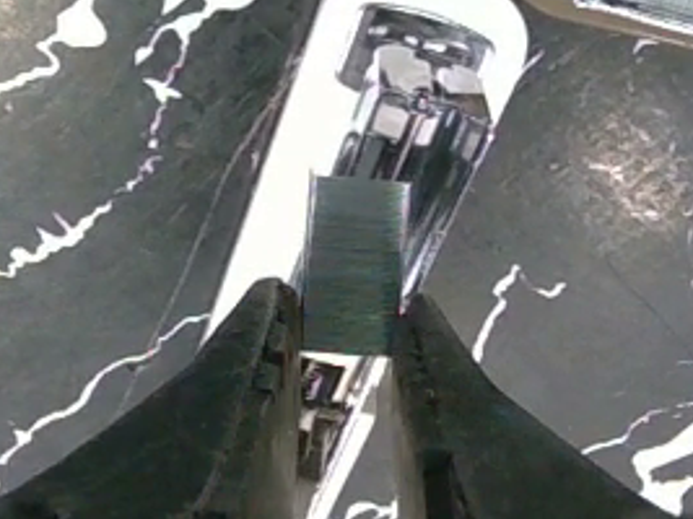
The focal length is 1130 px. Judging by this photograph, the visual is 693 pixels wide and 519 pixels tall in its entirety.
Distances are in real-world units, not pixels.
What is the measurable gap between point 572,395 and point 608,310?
0.020 metres

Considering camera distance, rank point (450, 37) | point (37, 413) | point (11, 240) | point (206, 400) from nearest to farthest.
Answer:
point (206, 400), point (450, 37), point (11, 240), point (37, 413)

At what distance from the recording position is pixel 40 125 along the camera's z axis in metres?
0.171

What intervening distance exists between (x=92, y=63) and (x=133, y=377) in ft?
0.198

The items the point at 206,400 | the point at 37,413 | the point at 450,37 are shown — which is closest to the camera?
the point at 206,400

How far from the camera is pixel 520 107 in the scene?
0.560ft

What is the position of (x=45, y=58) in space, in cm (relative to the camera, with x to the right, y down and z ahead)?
(-4.4, -3.0, 16.5)

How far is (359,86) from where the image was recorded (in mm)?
157

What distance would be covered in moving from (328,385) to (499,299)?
0.036m

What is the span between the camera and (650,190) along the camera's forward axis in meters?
0.180

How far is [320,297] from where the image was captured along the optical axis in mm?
142

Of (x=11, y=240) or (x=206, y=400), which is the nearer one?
(x=206, y=400)

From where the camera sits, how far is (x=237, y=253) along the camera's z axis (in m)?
0.181

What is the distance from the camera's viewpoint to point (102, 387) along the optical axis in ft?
0.660

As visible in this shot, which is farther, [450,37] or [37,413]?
[37,413]

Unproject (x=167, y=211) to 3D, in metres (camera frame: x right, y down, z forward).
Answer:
(-0.029, -0.008, 0.180)

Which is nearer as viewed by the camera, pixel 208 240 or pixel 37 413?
pixel 208 240

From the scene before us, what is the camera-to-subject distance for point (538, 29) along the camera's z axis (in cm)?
16.3

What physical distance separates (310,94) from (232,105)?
0.015m

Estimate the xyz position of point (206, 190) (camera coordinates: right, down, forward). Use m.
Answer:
(-0.022, -0.011, 0.178)

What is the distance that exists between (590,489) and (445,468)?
0.011m

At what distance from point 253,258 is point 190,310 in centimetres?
1.9

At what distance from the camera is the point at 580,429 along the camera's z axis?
0.686ft
